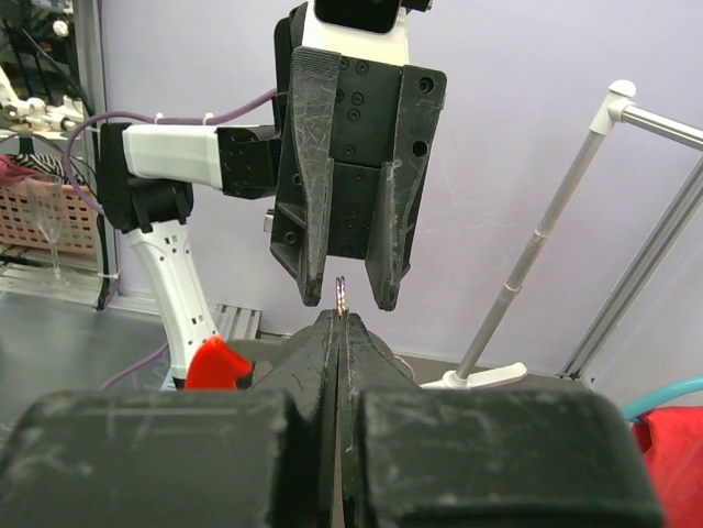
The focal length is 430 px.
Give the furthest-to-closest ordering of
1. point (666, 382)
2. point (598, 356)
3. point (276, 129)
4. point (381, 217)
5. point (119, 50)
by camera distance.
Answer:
1. point (598, 356)
2. point (666, 382)
3. point (119, 50)
4. point (276, 129)
5. point (381, 217)

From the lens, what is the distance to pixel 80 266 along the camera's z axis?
0.89 meters

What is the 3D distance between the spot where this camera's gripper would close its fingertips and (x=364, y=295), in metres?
0.73

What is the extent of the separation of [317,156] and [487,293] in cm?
76.5

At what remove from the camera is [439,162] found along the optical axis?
746 mm

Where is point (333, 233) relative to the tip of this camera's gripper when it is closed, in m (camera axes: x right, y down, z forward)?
(-0.004, -0.037, 0.082)

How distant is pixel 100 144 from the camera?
1.540 feet

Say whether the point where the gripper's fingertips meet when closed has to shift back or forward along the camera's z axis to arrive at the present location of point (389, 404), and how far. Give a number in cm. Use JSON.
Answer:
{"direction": "back", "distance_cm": 11.5}

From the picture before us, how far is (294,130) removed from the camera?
0.643ft

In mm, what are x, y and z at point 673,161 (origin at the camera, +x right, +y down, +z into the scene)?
(577, -189, 750)

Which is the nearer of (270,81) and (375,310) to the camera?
(270,81)

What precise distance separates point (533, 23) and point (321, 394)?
738mm

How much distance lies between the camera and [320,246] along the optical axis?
0.17m

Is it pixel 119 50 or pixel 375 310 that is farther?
pixel 375 310

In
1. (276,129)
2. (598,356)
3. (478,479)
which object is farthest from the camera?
(598,356)

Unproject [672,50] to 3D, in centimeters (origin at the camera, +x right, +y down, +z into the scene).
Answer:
(50.5, -33.7, 66.0)

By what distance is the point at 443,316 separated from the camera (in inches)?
35.99

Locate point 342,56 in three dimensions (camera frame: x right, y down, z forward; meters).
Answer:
(-0.002, -0.100, 0.202)

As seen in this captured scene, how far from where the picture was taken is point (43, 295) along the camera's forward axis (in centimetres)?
80.3

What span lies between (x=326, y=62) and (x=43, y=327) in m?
0.77

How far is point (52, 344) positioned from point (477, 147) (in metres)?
0.79

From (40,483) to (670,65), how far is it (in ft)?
2.94

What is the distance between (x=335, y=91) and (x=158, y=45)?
22.23 inches

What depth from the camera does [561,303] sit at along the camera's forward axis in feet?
2.96

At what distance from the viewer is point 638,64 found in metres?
0.67

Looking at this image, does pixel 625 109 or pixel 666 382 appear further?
pixel 666 382

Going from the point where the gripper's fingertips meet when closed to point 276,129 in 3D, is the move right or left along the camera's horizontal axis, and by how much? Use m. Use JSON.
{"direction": "left", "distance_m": 0.051}
